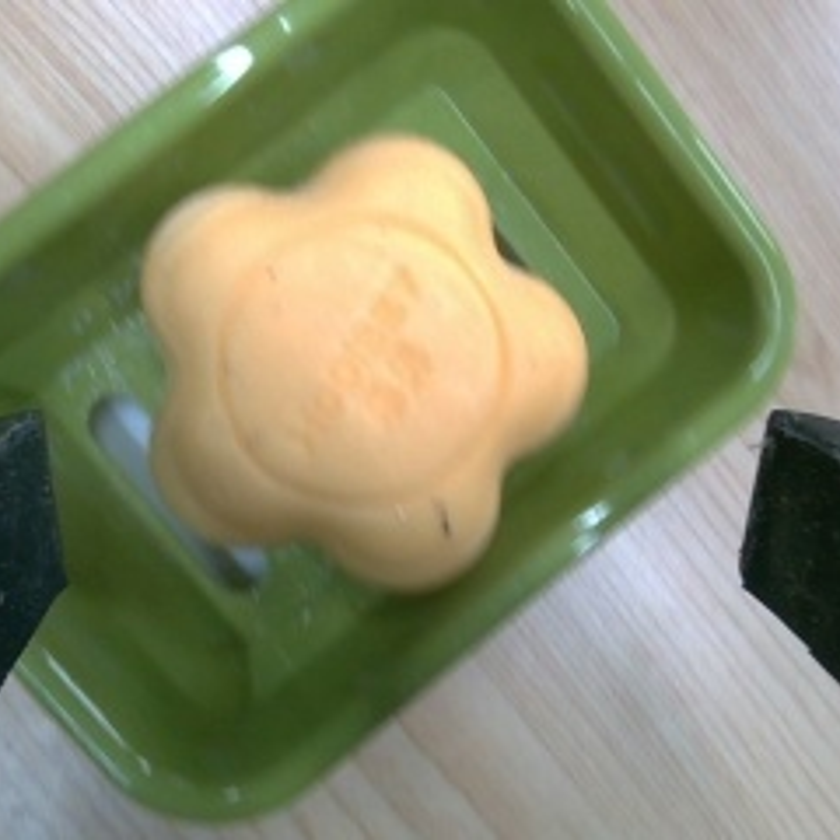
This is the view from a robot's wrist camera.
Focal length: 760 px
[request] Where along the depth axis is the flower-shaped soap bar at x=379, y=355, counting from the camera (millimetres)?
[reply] Roughly 95 mm.
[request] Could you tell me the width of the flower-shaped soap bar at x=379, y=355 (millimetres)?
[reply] My estimate is 55 mm.
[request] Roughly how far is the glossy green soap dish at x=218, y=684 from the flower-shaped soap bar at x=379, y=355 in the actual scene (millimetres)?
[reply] Somewhere around 65 mm.
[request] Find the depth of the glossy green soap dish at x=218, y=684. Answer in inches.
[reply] The camera is 4.9 in from the glossy green soap dish at x=218, y=684.
